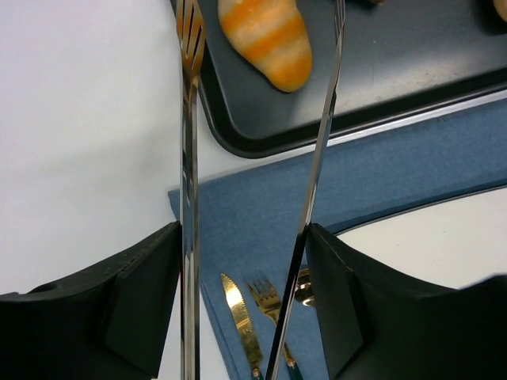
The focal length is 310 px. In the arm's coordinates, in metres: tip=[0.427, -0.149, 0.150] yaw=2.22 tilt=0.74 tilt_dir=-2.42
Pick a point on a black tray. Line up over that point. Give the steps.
Black tray: pixel (380, 87)
Going straight down, the gripper lands at: (258, 190)
Gap right in the image ≈ 0.104 m
Gap up in the image ≈ 0.089 m
Image right, in the arm's axes = (cos(yaw), sin(yaw)) = (cos(2.22), sin(2.22)) = (-0.605, 0.797)
Image up, in the arm's axes = (-sin(yaw), cos(yaw)) = (-0.797, -0.605)
Move = gap right × image right + gap up × image up = 0.104 × (-0.605, 0.797) + 0.089 × (-0.797, -0.605) = (-0.134, 0.029) m
Goal = tip + move = (0.427, -0.149) + (-0.134, 0.029) = (0.293, -0.120) m
Distance to move = √((-0.134)² + 0.029²) = 0.137 m
Lined up to begin with (within 0.02 m)? 0.137 ≥ 0.02, so no
